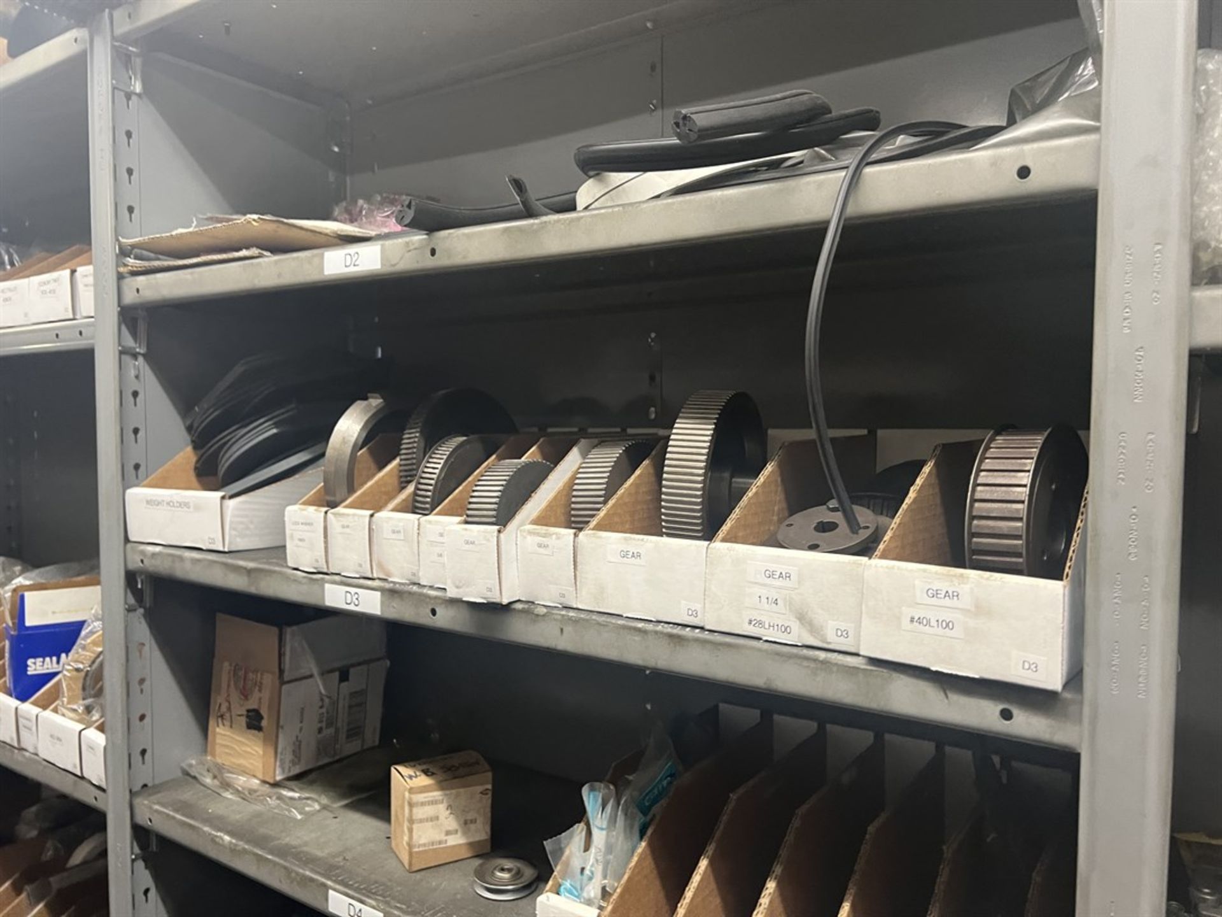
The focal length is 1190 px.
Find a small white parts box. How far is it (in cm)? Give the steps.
Position in the image: (967, 599)
Endpoints: (891, 528), (1069, 677)
Size in pixels = √((1069 − 891)² + (677 − 528)²) = 232 px
Real size ≈ 16.5 cm
Depth = focal length × real size / size in pixels = 1190 × 16.5 / 232 = 84.6 cm
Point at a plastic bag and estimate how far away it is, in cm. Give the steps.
Position in the image: (249, 788)
Endpoints: (182, 764), (317, 810)
Size in pixels = √((317 − 182)² + (810 − 764)²) = 143 px
Real size ≈ 17.8 cm
Depth = focal length × real size / size in pixels = 1190 × 17.8 / 143 = 148.1 cm
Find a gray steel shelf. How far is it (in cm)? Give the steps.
Position in the image: (676, 220)
Endpoints: (119, 293), (1094, 162)
Size in pixels = √((1094 − 119)² + (293 − 162)²) = 984 px
Real size ≈ 78.1 cm
Depth = focal length × real size / size in pixels = 1190 × 78.1 / 984 = 94.5 cm
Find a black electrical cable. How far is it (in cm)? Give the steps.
Position in the image: (820, 293)
Endpoints: (849, 528), (879, 132)
Size in pixels = √((879 − 849)² + (528 − 132)²) = 397 px
Real size ≈ 29.2 cm
Depth = focal length × real size / size in pixels = 1190 × 29.2 / 397 = 87.5 cm
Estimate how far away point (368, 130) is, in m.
1.716
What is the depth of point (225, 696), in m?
1.545
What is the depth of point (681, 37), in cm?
138.6
